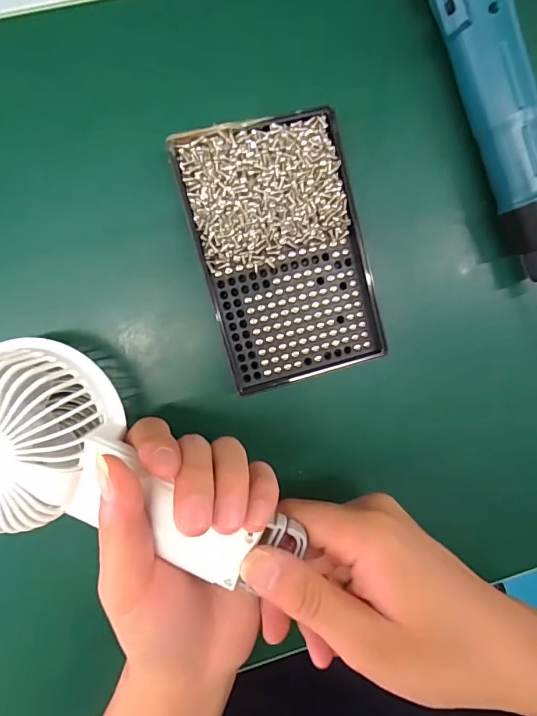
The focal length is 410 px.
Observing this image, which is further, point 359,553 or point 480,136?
point 480,136

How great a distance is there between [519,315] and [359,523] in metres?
0.183

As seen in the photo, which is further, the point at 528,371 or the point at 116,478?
the point at 528,371

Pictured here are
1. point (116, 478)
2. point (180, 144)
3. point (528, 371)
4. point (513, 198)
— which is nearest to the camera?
point (116, 478)

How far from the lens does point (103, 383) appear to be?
206mm

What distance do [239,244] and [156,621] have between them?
183 millimetres

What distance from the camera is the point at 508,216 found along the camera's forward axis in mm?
241

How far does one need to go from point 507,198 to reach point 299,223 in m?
0.122

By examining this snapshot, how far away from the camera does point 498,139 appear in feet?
0.748

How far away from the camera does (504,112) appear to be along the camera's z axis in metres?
0.221

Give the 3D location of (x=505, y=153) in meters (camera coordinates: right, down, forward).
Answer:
(0.130, -0.112, 0.229)

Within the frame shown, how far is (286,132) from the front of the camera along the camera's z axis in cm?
21.4

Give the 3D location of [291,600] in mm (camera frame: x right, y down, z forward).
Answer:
(10, 102, 174)

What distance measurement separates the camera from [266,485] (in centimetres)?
18.9

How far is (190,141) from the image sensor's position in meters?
0.214

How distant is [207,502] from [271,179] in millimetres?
162

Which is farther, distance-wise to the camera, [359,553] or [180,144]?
[180,144]

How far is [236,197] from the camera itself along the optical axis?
0.216m

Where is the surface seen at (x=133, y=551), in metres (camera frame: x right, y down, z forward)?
(-0.055, 0.079, 0.170)

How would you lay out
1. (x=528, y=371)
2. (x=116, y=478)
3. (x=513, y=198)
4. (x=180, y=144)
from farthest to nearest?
(x=528, y=371)
(x=513, y=198)
(x=180, y=144)
(x=116, y=478)

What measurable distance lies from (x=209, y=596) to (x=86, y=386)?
0.117m

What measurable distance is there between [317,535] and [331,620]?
34mm

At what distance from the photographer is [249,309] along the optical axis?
0.232m
